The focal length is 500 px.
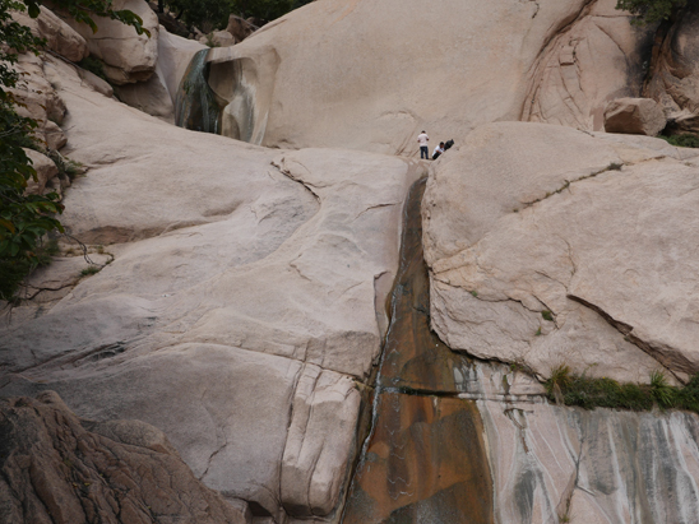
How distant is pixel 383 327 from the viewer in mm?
9286

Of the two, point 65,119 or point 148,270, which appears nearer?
point 148,270

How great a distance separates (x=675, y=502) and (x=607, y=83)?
14324 mm

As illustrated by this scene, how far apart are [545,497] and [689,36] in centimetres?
1540

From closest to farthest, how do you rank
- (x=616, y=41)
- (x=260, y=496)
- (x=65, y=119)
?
(x=260, y=496)
(x=65, y=119)
(x=616, y=41)

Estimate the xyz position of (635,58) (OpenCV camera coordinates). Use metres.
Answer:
(9.41, -6.71, 16.64)

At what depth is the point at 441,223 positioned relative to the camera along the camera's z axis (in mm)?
10473

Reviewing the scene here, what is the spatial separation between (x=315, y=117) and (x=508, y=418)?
15.3 metres

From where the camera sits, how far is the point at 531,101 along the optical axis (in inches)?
686

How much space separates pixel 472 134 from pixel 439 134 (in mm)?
6256

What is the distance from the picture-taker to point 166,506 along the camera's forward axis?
459cm

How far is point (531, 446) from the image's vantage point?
281 inches

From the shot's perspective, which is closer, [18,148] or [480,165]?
[18,148]

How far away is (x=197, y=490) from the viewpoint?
5038 mm

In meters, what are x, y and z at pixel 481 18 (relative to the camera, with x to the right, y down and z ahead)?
(4.83, -8.93, 18.42)

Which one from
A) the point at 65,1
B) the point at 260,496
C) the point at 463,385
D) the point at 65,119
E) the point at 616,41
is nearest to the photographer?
the point at 65,1

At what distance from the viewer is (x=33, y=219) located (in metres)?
4.18

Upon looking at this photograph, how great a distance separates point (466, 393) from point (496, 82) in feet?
43.3

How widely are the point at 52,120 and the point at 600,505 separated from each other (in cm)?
1465

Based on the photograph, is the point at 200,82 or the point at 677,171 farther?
the point at 200,82

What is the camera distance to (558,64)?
17466 millimetres

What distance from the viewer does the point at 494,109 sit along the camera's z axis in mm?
17282

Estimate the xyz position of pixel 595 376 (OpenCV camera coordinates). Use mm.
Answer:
(3682, 1724, 7558)
